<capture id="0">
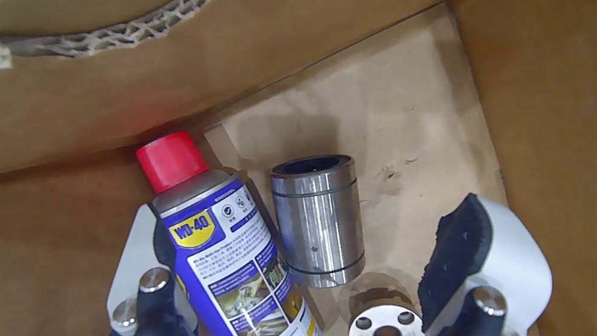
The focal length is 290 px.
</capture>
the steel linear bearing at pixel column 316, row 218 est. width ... 0.048 m.
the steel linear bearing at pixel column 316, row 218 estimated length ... 0.080 m.
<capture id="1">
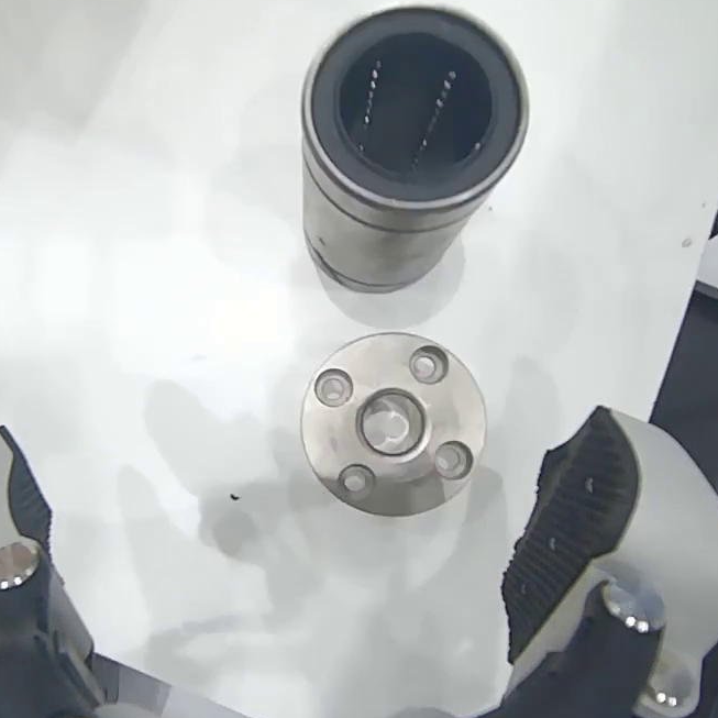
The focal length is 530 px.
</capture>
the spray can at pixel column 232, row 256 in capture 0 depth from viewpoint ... 0.155 m.
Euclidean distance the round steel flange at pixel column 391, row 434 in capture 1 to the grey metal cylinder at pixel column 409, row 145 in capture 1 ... 0.089 m.
